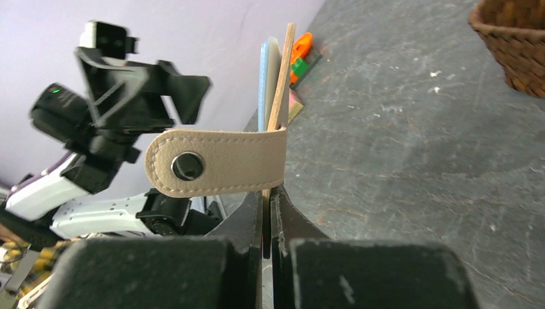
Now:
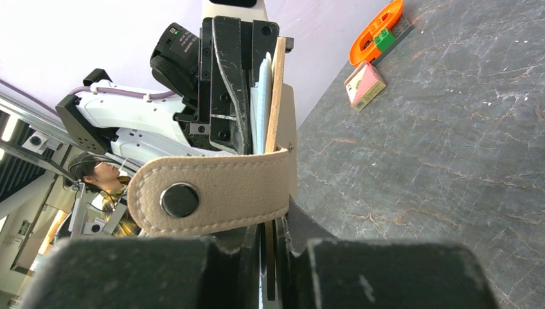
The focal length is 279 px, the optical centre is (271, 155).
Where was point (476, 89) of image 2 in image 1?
[369, 104]
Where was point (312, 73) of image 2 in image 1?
[240, 98]
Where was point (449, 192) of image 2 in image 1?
[356, 189]
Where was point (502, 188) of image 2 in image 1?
[391, 181]
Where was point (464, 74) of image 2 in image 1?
[360, 94]
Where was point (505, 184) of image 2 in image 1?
[393, 177]
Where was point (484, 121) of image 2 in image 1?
[376, 130]
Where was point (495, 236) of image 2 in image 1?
[389, 219]
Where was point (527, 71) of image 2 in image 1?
[399, 89]
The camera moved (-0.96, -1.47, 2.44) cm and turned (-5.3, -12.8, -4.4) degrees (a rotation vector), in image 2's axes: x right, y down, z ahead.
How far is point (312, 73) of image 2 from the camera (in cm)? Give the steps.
Match in image 1: (240, 98)
Lens distortion: small
Corrected for the turn = (240, 98) rotated by (5.3, 12.8, 4.4) degrees = (308, 70)
Disparity in x = 308 - 312 = -4 px, too small to triangulate
Depth by eye ≈ 77.3 cm
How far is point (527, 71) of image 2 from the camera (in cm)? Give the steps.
Match in image 1: (399, 89)
Lens distortion: small
Corrected for the turn = (399, 89) rotated by (5.3, 12.8, 4.4) degrees = (497, 63)
Disparity in x = 497 - 527 = -30 px
Pixels from centre = 497 - 271 = 226 px
Depth = (focal length × move right - pixels from centre × move ahead) / disparity = (279 × (-0.96) - 226 × 2.44) / (-30) = (-267.84 - 551.44) / (-30) = -819.28 / (-30) = 27.3 cm
